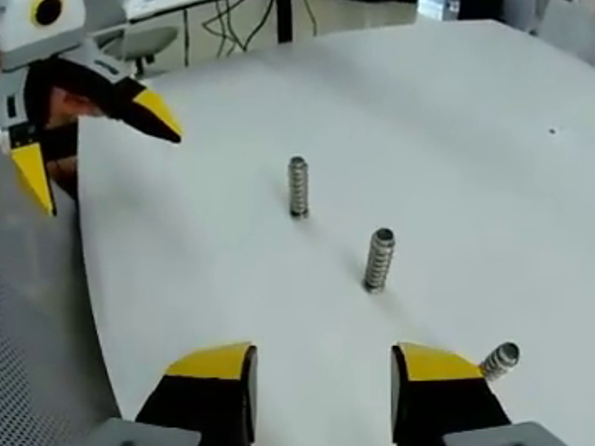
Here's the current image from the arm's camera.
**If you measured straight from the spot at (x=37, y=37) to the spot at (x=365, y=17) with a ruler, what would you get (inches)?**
158.8

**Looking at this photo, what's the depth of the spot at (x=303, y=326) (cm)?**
23.7

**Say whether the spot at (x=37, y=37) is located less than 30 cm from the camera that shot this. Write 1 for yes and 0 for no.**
1

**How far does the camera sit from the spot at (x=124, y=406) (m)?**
0.193

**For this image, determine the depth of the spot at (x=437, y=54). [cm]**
62.0

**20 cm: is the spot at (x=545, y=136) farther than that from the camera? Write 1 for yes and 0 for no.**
1

